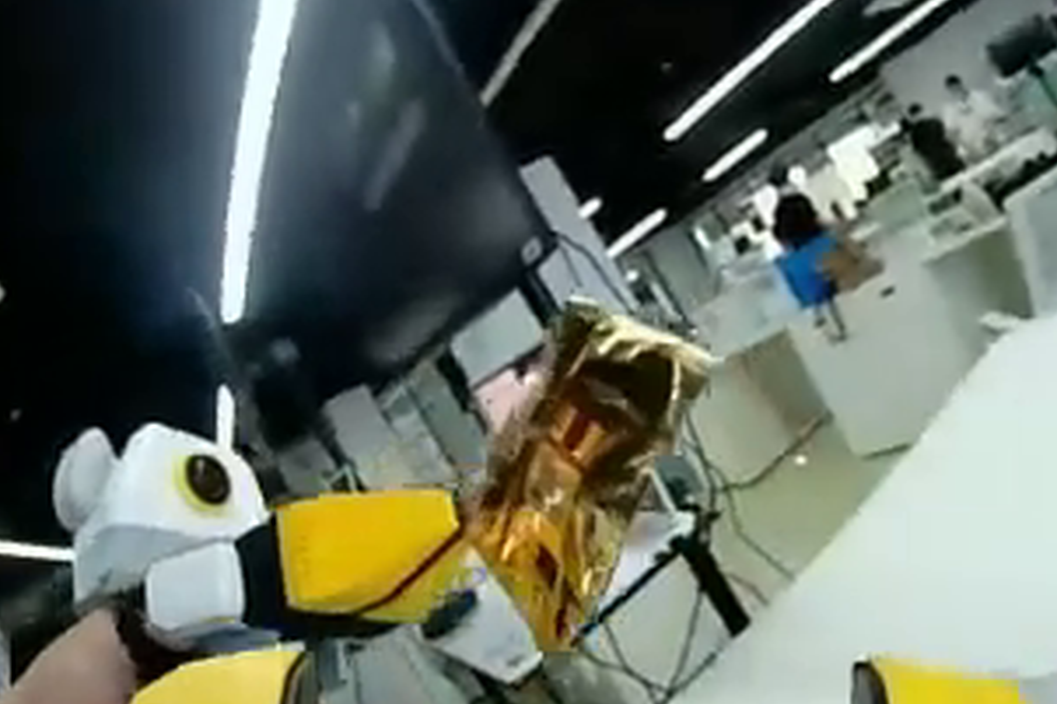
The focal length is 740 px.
The gold foil packet — real length?
[A] 4 cm
[B] 9 cm
[C] 6 cm
Answer: C
